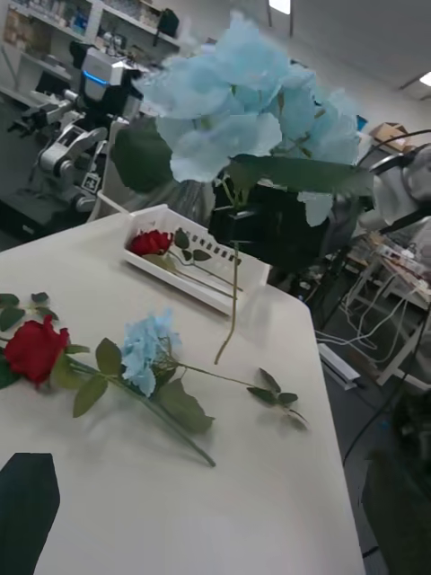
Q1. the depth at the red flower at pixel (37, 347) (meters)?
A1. 0.425

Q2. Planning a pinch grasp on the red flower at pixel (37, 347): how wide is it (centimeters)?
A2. 5.7

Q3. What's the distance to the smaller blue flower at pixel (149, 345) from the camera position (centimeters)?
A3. 50.7

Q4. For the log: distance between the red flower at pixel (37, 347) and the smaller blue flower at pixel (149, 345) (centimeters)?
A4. 14.7

